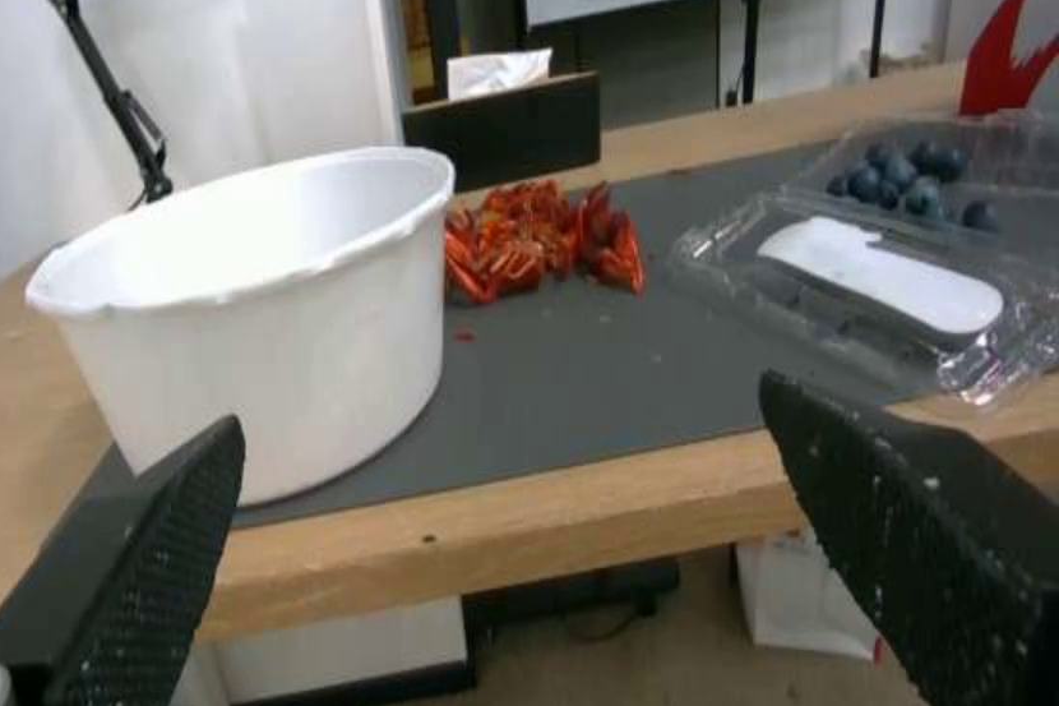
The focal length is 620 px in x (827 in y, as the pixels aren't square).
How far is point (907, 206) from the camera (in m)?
0.41
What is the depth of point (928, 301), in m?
0.31
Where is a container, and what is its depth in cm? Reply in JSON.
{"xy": [269, 298], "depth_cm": 25.6}
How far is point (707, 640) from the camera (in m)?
1.18
